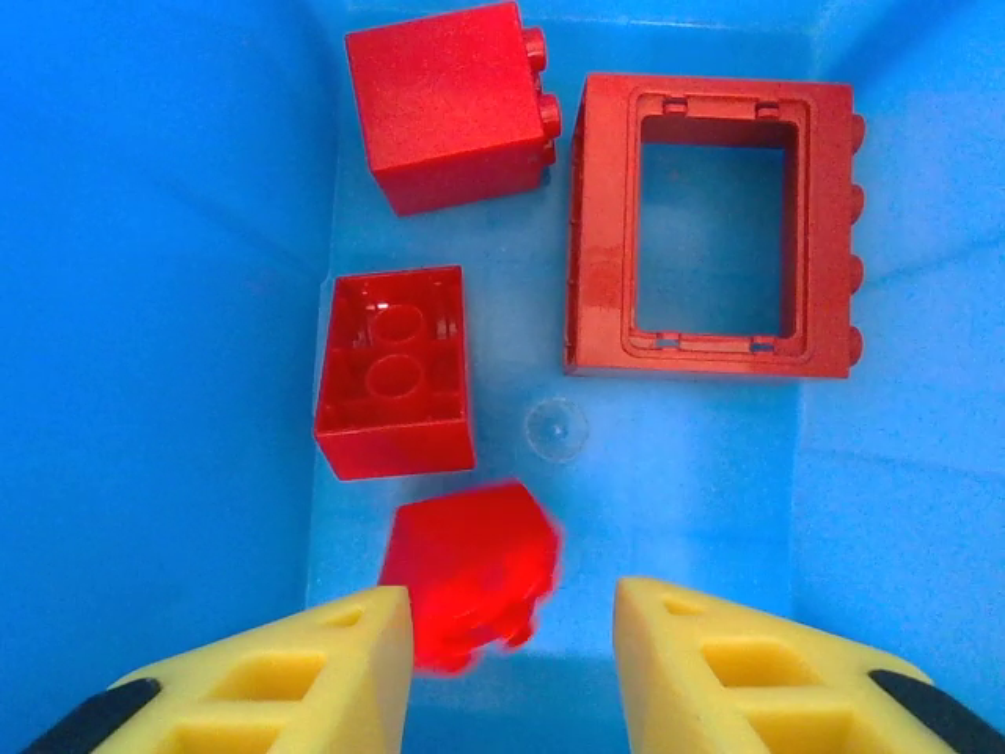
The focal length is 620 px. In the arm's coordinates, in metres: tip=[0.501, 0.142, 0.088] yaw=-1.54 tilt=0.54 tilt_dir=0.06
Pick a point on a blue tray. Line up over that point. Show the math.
Blue tray: pixel (142, 313)
Going straight down, the gripper lands at: (513, 567)
Gap right in the picture ≈ -0.050 m
Gap up in the picture ≈ 0.045 m
Picture right, in the arm's axes = (cos(yaw), sin(yaw)) = (cos(-1.54), sin(-1.54)) = (0.031, -1.000)
Picture up, in the arm's axes = (-sin(yaw), cos(yaw)) = (1.000, 0.031)
Move = gap right × picture right + gap up × picture up = -0.050 × (0.031, -1.000) + 0.045 × (1.000, 0.031) = (0.043, 0.051) m
Goal = tip + move = (0.501, 0.142) + (0.043, 0.051) = (0.544, 0.193) m
Length of the move = √(0.043² + 0.051²) = 0.067 m
Lined up before moving (within 0.02 m)? 0.067 ≥ 0.02, so no
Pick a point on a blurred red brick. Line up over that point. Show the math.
Blurred red brick: pixel (471, 574)
Going straight down, the gripper lands at: (513, 567)
Gap right in the picture ≈ -0.008 m
Gap up in the picture ≈ -0.002 m
Picture right, in the arm's axes = (cos(yaw), sin(yaw)) = (cos(-1.54), sin(-1.54)) = (0.031, -1.000)
Picture up, in the arm's axes = (-sin(yaw), cos(yaw)) = (1.000, 0.031)
Move = gap right × picture right + gap up × picture up = -0.008 × (0.031, -1.000) + (-0.002) × (1.000, 0.031) = (-0.002, 0.008) m
Goal = tip + move = (0.501, 0.142) + (-0.002, 0.008) = (0.499, 0.150) m
Length of the move = √((-0.002)² + 0.008²) = 0.008 m
Lined up before moving (within 0.02 m)? 0.008 < 0.02, so yes
